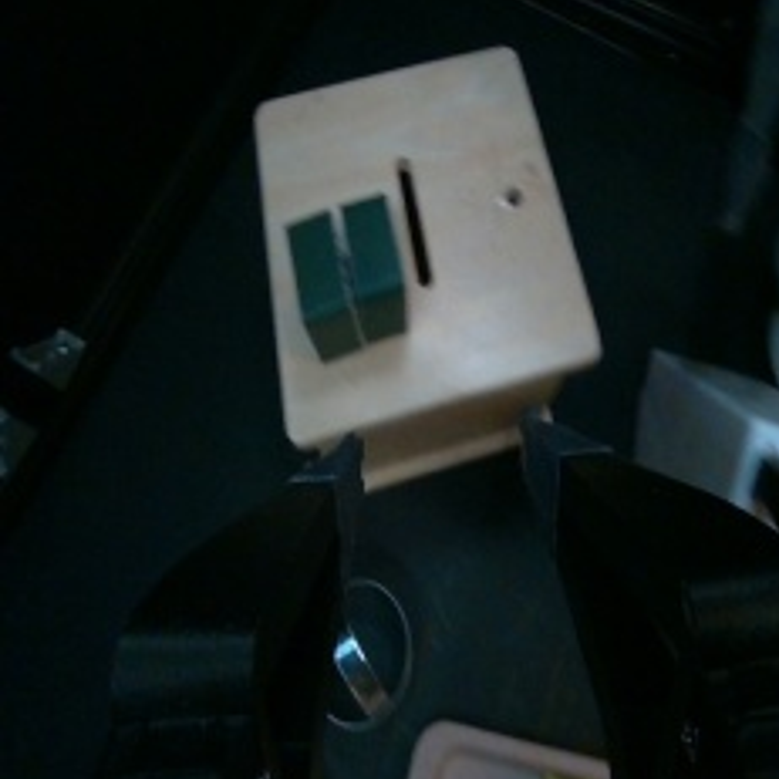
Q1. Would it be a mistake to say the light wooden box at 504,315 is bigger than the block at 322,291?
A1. no

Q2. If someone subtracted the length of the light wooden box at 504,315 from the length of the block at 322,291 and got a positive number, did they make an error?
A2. yes

